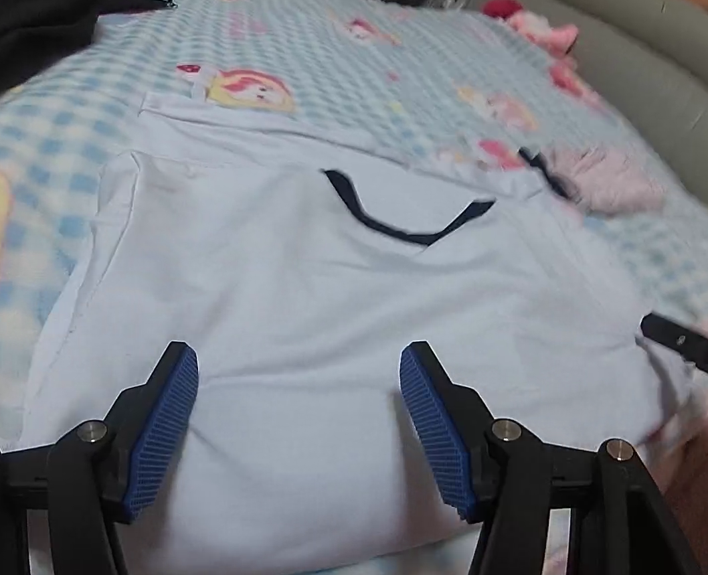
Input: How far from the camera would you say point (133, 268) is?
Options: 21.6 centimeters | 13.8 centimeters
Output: 13.8 centimeters
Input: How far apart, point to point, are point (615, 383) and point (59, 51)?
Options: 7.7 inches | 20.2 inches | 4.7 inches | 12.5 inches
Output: 20.2 inches
